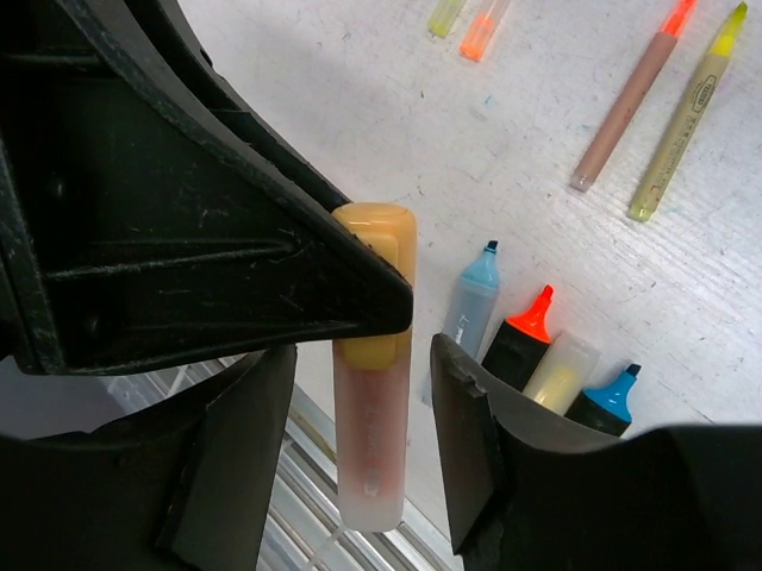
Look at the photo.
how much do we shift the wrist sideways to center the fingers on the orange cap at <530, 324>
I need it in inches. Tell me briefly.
It comes to 3.4 inches right.

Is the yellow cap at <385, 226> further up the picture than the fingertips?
Yes.

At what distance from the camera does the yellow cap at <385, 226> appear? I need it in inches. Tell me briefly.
The camera is 4.7 inches from the yellow cap at <385, 226>.

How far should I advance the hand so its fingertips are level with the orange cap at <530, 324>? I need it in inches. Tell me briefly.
Looks like 2.5 inches.

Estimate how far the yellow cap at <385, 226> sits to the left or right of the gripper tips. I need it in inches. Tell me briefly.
Probably 0.3 inches right.

